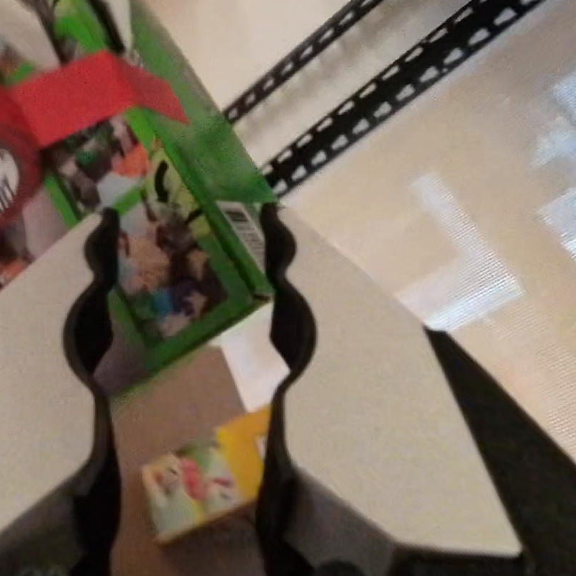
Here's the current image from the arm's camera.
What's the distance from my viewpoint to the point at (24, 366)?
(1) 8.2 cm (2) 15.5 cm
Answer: (1)
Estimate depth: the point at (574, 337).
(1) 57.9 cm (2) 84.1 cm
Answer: (1)
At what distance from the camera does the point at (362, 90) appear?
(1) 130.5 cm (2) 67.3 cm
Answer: (2)
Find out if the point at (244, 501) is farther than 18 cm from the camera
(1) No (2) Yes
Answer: (2)
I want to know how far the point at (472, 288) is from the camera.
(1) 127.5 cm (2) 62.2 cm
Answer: (2)
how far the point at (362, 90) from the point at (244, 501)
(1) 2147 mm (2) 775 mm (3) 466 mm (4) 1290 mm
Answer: (3)
